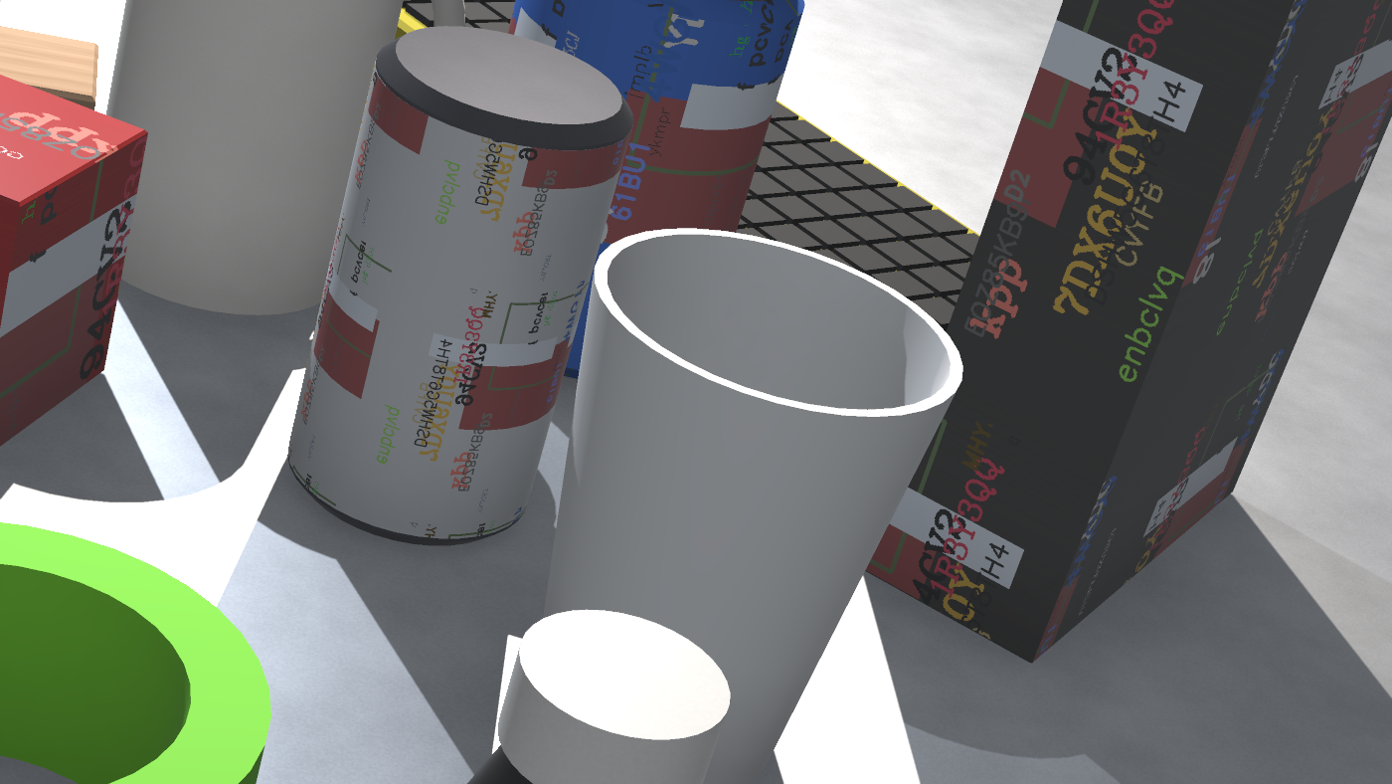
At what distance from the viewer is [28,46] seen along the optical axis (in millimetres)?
779

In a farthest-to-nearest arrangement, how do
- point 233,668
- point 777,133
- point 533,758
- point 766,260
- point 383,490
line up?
point 777,133
point 383,490
point 766,260
point 233,668
point 533,758

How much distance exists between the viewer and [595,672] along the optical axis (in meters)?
0.343

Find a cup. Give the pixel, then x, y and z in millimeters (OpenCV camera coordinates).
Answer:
(737,467), at (9, 16, 536)

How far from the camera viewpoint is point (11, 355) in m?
0.627

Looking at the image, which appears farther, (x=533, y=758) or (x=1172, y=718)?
(x=1172, y=718)

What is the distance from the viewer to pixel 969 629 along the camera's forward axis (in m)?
0.694

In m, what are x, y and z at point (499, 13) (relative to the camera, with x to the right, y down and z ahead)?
(-0.077, -0.148, 0.983)

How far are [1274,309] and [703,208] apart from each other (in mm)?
171

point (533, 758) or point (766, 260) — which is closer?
point (533, 758)

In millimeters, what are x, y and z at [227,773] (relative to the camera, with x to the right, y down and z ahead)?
(-88, 72, 473)

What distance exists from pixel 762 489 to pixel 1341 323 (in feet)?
1.654

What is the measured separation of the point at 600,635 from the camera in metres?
0.352

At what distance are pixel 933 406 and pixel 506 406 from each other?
0.136 meters

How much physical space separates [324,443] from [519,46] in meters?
0.114

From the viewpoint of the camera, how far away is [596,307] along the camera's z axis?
553 millimetres

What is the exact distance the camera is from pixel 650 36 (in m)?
0.707

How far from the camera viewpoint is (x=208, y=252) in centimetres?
72.9
